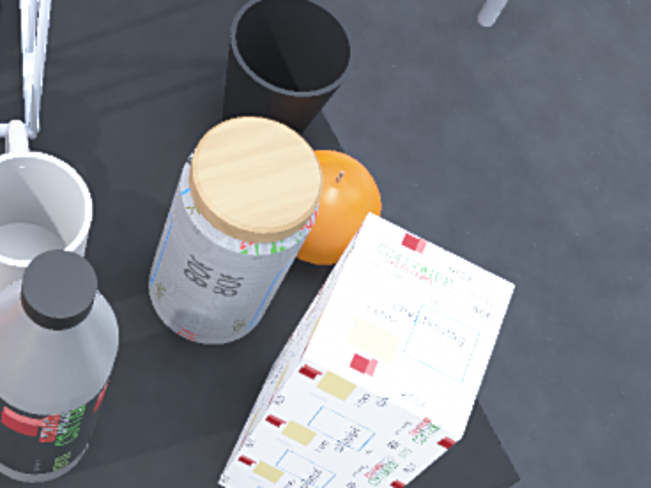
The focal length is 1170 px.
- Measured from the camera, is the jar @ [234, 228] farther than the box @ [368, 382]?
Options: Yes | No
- Yes
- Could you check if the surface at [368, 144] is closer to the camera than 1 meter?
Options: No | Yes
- No
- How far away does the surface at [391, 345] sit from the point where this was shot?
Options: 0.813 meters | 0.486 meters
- 0.486 meters
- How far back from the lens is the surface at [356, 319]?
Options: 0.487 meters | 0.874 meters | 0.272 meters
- 0.487 meters
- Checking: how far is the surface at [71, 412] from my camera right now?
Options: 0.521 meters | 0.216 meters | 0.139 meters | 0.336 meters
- 0.521 meters
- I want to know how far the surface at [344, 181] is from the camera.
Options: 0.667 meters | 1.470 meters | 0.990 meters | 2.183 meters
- 0.667 meters
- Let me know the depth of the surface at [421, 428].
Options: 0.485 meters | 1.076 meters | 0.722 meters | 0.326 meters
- 0.485 meters
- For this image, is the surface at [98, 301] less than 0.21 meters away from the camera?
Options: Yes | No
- No
